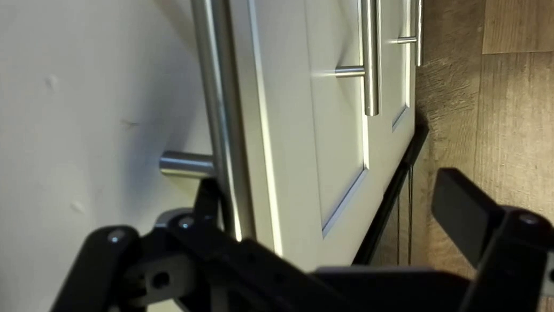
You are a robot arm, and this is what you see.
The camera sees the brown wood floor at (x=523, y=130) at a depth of 90 centimeters.
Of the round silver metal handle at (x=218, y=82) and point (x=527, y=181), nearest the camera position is the round silver metal handle at (x=218, y=82).
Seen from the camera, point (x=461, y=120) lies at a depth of 96 centimeters.
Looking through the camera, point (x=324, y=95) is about 33 centimeters away.
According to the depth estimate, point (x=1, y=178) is 10 centimeters from the camera.
